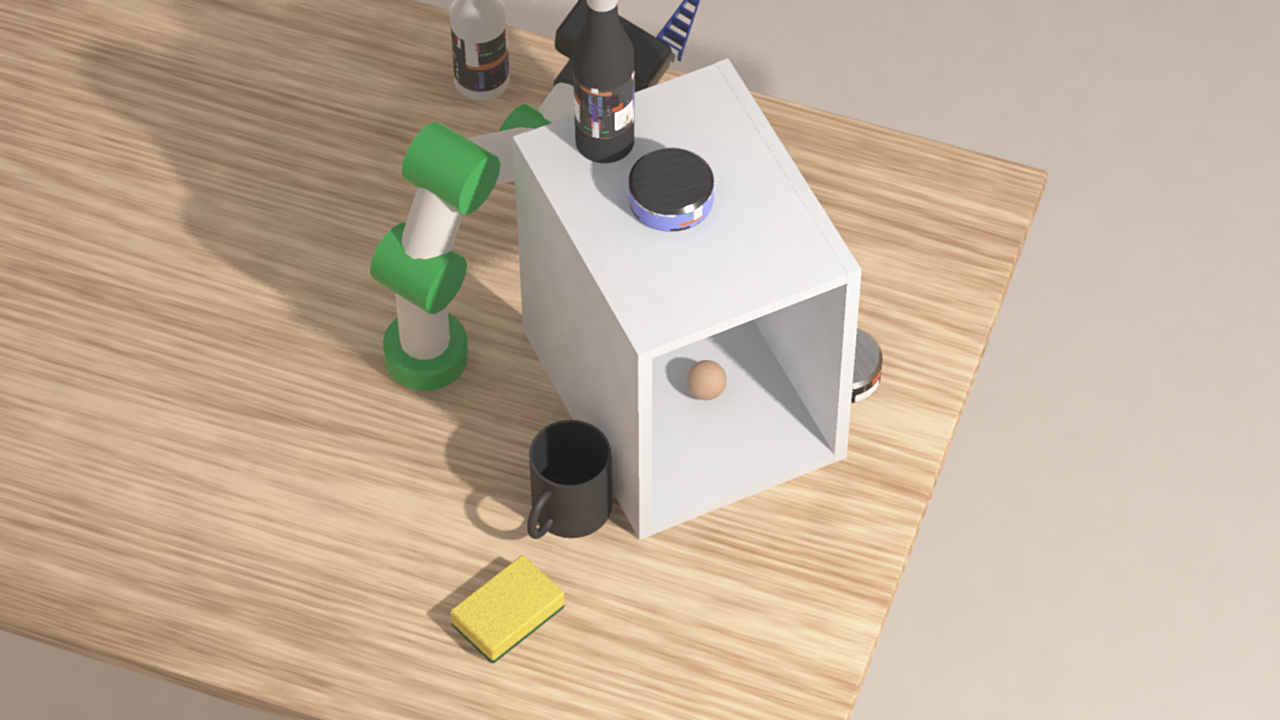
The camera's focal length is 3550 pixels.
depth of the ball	12 ft
